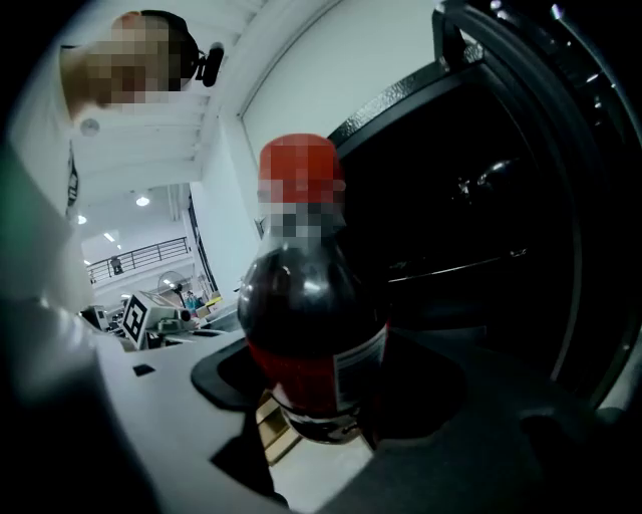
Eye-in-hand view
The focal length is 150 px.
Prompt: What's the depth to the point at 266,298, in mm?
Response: 72 millimeters

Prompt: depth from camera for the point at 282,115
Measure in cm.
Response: 83.3 centimeters

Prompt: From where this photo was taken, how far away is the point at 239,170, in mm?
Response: 1051 millimeters

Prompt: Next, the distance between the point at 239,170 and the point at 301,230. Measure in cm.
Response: 134.8 centimeters

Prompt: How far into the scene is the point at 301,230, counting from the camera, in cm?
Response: 7.7 centimeters

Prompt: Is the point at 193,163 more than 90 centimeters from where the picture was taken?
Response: yep

